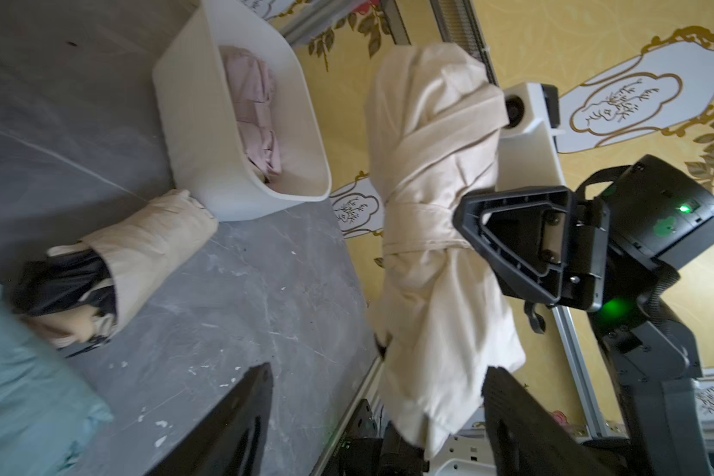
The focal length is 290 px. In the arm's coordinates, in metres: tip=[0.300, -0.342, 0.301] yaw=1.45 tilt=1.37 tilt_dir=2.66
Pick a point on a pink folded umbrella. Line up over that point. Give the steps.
Pink folded umbrella: at (256, 111)
Where the gripper would land: (51, 427)
Offset right in the image ≈ 0.018 m
Offset up in the image ≈ 0.343 m
Image right, in the arm's axes = (cos(yaw), sin(yaw)) = (cos(1.45), sin(1.45)) = (0.121, 0.993)
Image up, in the arm's axes = (-sin(yaw), cos(yaw)) = (-0.993, 0.121)
Move = offset right × image right + offset up × image up = 0.018 × (0.121, 0.993) + 0.343 × (-0.993, 0.121) = (-0.338, 0.059) m
Goal = tip + move = (0.300, -0.342) + (-0.338, 0.059) = (-0.038, -0.283) m
Distance to move = √((-0.338)² + 0.059²) = 0.343 m
Lined up already (within 0.02 m)? 0.343 ≥ 0.02, so no
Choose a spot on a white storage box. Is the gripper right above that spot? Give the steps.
White storage box: at (191, 117)
Where the gripper would land: (51, 427)
Offset right in the image ≈ -0.036 m (measured in the arm's xy plane; from this camera angle, the point appears right of the landing spot)
Offset up in the image ≈ 0.270 m
Image right, in the arm's axes = (cos(yaw), sin(yaw)) = (cos(1.45), sin(1.45)) = (0.121, 0.993)
Image up, in the arm's axes = (-sin(yaw), cos(yaw)) = (-0.993, 0.121)
Move = offset right × image right + offset up × image up = -0.036 × (0.121, 0.993) + 0.270 × (-0.993, 0.121) = (-0.272, -0.003) m
Goal = tip + move = (0.300, -0.342) + (-0.272, -0.003) = (0.028, -0.345) m
Distance to move = √((-0.272)² + (-0.003)²) = 0.272 m
Lined up (within 0.02 m)? 0.272 ≥ 0.02, so no
